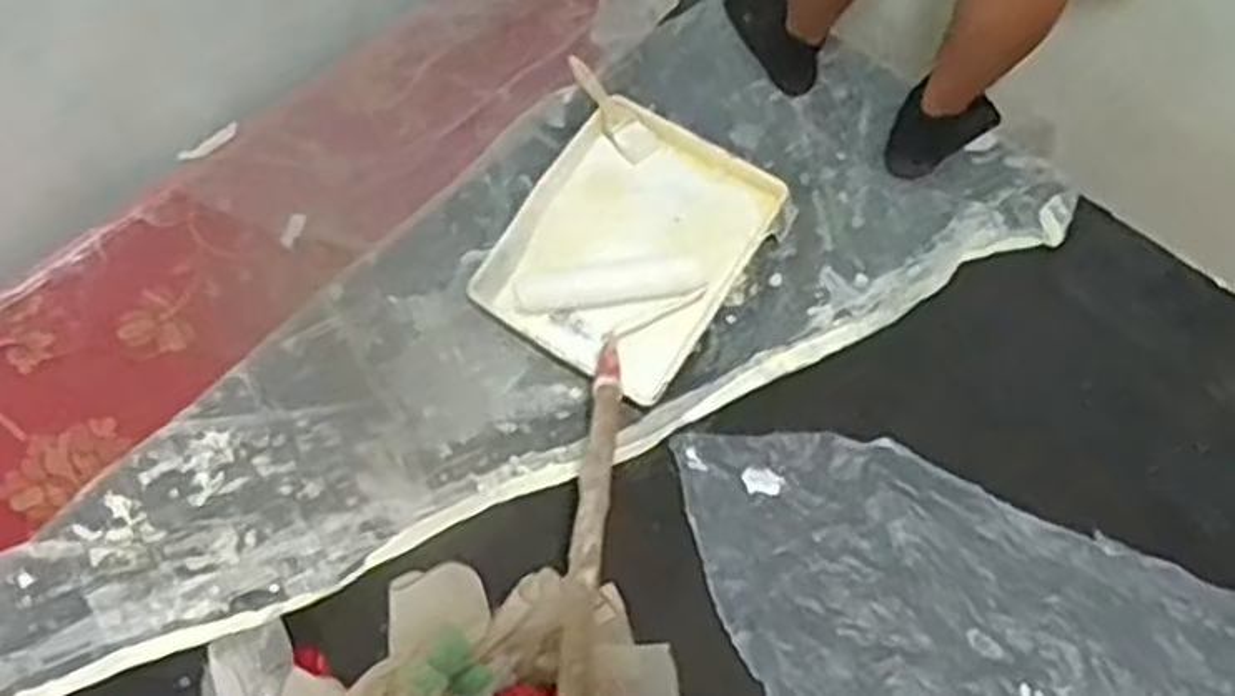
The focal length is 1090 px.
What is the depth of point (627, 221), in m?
1.398
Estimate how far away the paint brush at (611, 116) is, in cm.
148.2
